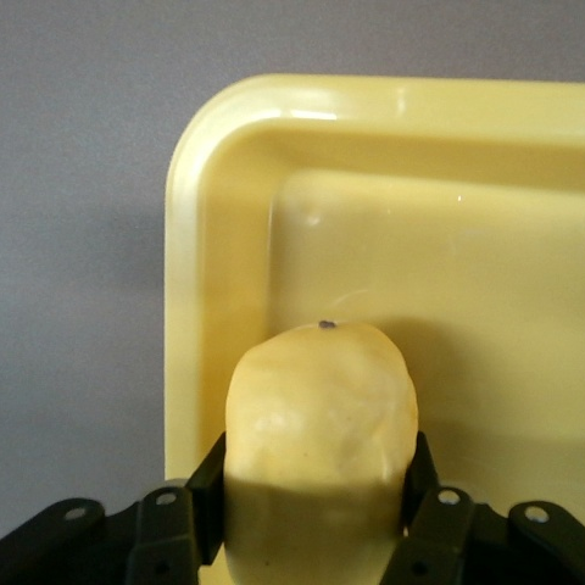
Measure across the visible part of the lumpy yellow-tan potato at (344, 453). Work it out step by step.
Physical span ≈ 5.2 cm
Opposite edges: (227, 453), (412, 453)
Apparent span = 412 - 227 = 185 px
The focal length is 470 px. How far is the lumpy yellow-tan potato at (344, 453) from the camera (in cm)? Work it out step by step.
Distance from the camera = focal length * physical span / apparent span = 470 * 5.2 / 185 = 13.2 cm
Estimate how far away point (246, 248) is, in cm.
17.4
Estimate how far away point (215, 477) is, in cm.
13.0
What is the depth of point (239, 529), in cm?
12.8
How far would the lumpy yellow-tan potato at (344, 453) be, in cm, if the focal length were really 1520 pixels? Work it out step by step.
Distance from the camera = focal length * physical span / apparent span = 1520 * 5.2 / 185 = 42.7 cm
